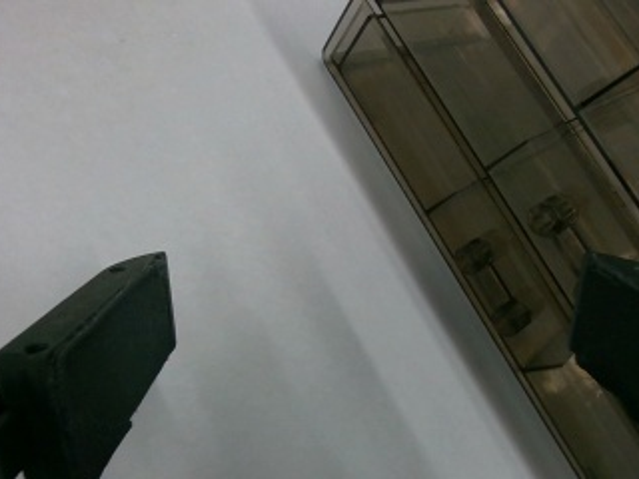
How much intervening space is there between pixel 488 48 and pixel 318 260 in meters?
0.09

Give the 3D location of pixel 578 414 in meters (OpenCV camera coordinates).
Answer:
(0.094, 0.063, 0.154)

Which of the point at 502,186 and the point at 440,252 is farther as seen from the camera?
the point at 440,252

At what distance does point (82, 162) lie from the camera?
0.13m

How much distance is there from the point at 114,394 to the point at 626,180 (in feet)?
0.43

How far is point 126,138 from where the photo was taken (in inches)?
5.47

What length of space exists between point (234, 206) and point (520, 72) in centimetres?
9.7

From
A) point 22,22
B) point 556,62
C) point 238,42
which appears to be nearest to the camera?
point 556,62

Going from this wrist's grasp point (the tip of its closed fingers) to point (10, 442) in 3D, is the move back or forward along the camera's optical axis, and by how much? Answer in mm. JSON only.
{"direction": "back", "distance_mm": 55}

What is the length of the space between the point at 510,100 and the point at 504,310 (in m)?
0.07

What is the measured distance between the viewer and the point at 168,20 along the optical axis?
162 millimetres

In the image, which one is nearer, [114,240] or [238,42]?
[114,240]

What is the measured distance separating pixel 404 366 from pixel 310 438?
4.1 centimetres

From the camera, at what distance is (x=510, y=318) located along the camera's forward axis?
15.0cm

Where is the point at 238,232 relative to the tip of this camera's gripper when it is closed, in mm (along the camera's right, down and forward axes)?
(-38, -9, 31)

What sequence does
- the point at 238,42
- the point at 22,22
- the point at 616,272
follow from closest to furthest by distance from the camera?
1. the point at 616,272
2. the point at 22,22
3. the point at 238,42

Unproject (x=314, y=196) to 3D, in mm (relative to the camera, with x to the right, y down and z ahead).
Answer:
(-2, -16, 160)

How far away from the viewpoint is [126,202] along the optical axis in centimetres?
13.2

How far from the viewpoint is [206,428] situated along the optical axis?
0.388 ft

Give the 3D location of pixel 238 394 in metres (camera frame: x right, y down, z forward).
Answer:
(-0.023, 0.044, 0.125)

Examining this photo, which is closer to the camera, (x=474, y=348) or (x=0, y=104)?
(x=0, y=104)

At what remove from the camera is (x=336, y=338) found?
143 mm

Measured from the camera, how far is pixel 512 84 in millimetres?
129

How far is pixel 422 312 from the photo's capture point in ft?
0.53

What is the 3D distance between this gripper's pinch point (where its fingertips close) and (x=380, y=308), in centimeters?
4.7

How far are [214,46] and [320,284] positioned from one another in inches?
3.92

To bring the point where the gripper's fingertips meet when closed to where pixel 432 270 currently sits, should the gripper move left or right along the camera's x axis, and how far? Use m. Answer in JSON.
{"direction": "right", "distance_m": 0.033}
